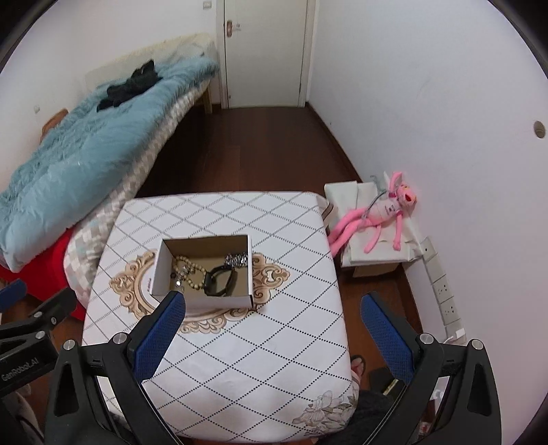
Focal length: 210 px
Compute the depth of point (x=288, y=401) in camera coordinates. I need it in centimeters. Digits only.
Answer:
27.5
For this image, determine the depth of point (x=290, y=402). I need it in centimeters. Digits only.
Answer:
27.3
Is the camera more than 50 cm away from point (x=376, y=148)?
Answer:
Yes
